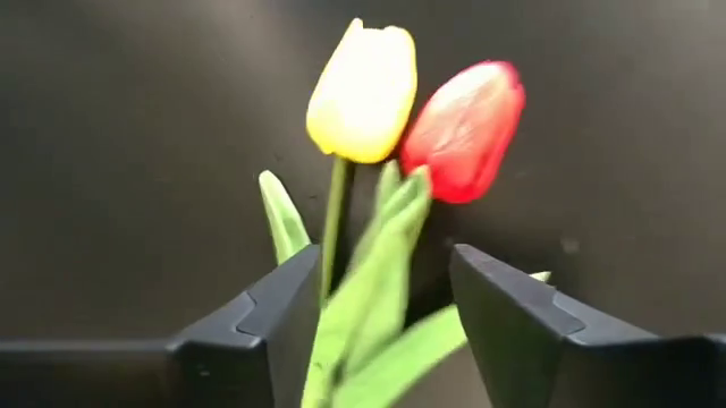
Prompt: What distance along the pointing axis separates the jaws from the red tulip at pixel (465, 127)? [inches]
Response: 0.5 in

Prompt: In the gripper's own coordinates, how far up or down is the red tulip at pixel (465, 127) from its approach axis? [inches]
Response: 1.5 in up

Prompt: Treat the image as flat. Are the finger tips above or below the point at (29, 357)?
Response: above

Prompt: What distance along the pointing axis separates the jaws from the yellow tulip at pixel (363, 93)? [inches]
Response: 0.9 in

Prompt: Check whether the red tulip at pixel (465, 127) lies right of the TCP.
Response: yes

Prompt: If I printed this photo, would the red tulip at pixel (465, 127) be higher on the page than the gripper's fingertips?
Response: yes

